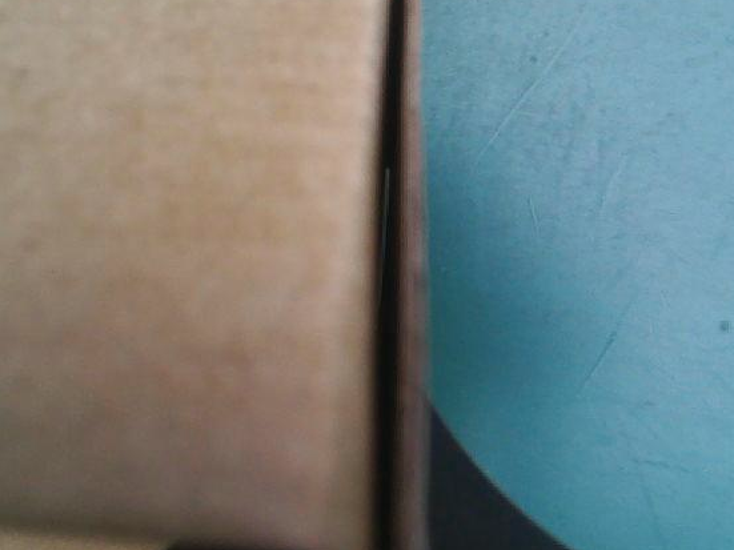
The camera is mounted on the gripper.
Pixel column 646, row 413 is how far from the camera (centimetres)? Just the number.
23.7
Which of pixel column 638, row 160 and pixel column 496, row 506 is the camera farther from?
pixel column 638, row 160
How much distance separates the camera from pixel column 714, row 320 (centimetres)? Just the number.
23.0
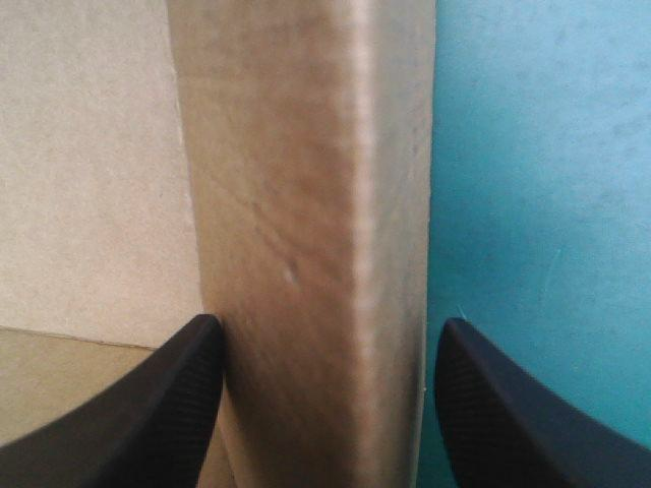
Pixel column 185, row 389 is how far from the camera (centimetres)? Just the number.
9.3
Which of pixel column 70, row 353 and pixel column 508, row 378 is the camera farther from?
pixel column 70, row 353
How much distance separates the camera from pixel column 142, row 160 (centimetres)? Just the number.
17.8
